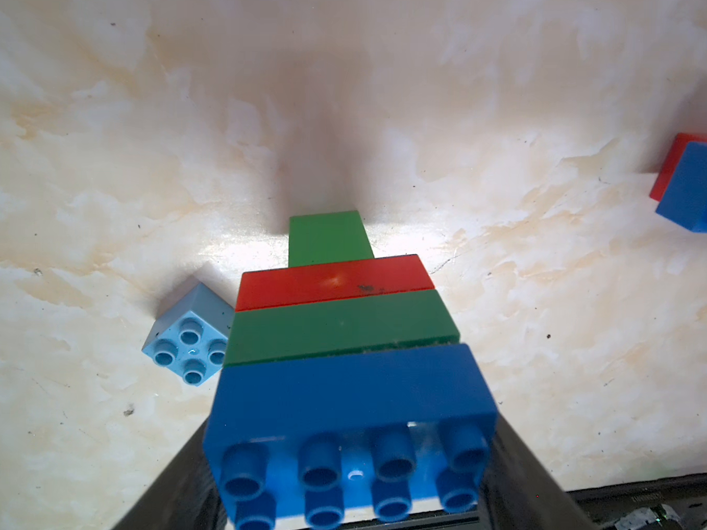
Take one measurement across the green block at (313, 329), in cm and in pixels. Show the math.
Physical span ≈ 6.2 cm
Edges: (229, 338), (450, 316)
Span in pixels = √((450 - 229)² + (338 - 316)²) = 222 px
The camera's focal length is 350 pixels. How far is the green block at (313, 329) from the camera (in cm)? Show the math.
Depth = focal length · physical span / span in pixels = 350 · 6.2 / 222 = 9.8 cm
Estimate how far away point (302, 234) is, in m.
0.146
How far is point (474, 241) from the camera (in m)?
0.179
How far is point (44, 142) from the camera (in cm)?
13.0
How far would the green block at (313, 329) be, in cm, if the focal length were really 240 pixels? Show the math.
Depth = focal length · physical span / span in pixels = 240 · 6.2 / 222 = 6.7 cm
